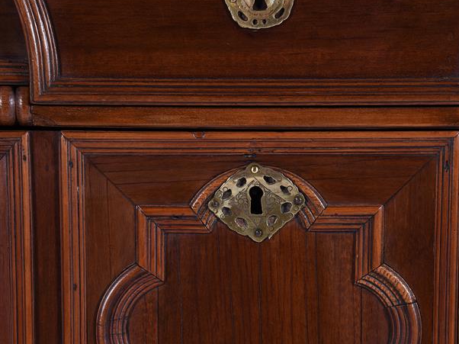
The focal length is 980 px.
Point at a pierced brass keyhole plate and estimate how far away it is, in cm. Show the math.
Position in the image: (257, 201)
Endpoints: (208, 206), (304, 197)
Apparent size = √((304 − 208)² + (206 − 197)²) = 96 px
Physical size ≈ 6.5 cm
Distance from the camera = focal length × physical size ÷ apparent size = 980 × 6.5 ÷ 96 = 66.4 cm
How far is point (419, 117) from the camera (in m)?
0.644
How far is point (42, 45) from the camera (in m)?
0.632
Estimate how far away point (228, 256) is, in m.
0.660
